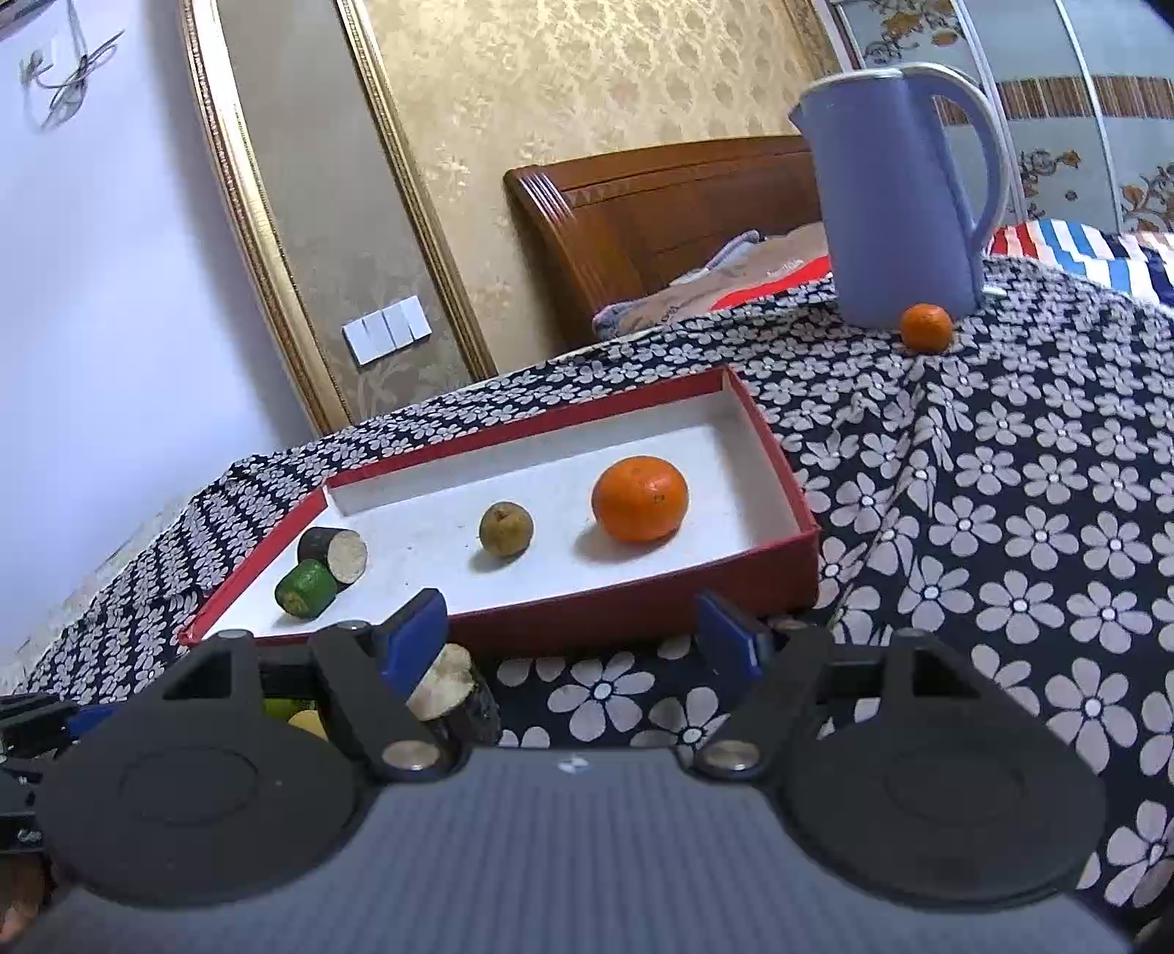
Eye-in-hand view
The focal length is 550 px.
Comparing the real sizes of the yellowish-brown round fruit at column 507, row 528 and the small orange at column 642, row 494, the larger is the small orange.
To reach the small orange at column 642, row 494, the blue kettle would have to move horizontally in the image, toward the left.
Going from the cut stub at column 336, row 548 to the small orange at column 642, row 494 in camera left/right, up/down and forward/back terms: 17.1 cm to the right, 3.6 cm up and 5.9 cm back.
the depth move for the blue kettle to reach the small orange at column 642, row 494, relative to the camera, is closer
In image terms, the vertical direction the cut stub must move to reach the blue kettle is up.
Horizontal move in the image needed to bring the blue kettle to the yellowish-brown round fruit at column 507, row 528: left.
